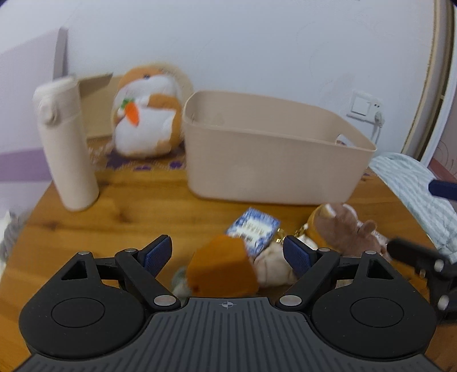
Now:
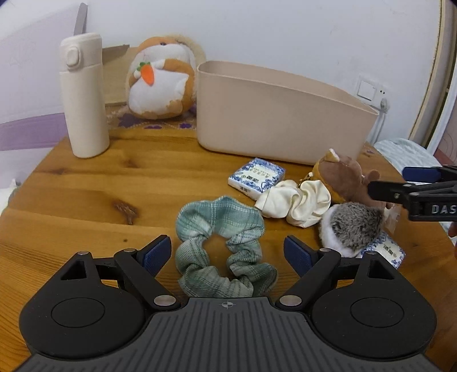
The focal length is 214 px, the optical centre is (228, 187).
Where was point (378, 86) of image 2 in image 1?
[373, 100]
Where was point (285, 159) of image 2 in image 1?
[280, 202]
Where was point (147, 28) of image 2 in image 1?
[130, 53]
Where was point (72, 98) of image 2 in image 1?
[54, 153]
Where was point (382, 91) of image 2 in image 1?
[376, 105]
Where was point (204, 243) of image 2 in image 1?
hidden
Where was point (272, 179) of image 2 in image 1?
[266, 236]
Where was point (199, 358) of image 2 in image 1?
on the gripper
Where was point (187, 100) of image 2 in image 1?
[175, 139]
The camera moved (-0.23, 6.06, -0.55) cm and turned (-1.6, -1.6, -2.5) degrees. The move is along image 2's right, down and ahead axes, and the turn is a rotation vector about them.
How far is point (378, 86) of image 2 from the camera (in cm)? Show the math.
Match in image 1: (373, 100)
Lens distortion: too large to triangulate
Depth ~ 52.1 cm
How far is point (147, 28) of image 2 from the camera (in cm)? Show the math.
Match in image 1: (130, 53)
Lens distortion: too large to triangulate
Depth ~ 38.8 cm
